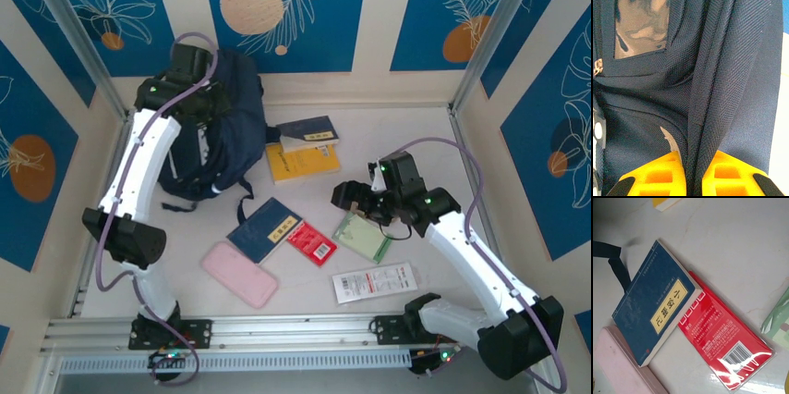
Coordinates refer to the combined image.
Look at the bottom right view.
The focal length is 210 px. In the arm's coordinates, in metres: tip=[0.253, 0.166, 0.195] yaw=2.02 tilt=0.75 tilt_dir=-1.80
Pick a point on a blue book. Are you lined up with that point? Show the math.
Blue book: at (657, 304)
Going straight down, the gripper lands at: (776, 330)
Error right in the image ~ -0.183 m
Error up in the image ~ 0.024 m
Image right, in the arm's axes = (cos(yaw), sin(yaw)) = (cos(2.02), sin(2.02)) = (-0.434, 0.901)
Image up, in the arm's axes = (-sin(yaw), cos(yaw)) = (-0.901, -0.434)
Move = error right * image right + error up * image up = -0.183 * (-0.434, 0.901) + 0.024 * (-0.901, -0.434) = (0.058, -0.175) m
Target = tip + move = (0.253, 0.166) + (0.058, -0.175) = (0.311, -0.009) m
Distance to move = sqrt(0.058**2 + (-0.175)**2) = 0.184 m
Lined up (within 0.02 m)? 0.184 >= 0.02, so no
